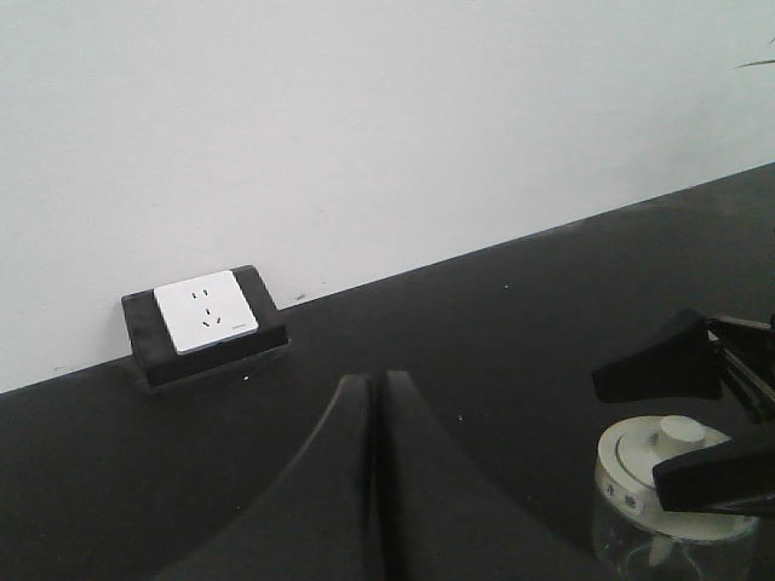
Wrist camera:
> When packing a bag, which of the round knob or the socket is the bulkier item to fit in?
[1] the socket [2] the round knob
[1] the socket
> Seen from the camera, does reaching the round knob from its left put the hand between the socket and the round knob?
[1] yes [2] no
[1] yes
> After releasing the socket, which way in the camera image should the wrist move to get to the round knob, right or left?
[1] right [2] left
[1] right
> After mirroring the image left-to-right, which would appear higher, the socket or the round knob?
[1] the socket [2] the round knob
[1] the socket
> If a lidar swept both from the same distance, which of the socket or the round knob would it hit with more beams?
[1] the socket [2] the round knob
[1] the socket
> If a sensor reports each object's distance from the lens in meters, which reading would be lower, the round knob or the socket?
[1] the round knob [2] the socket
[1] the round knob
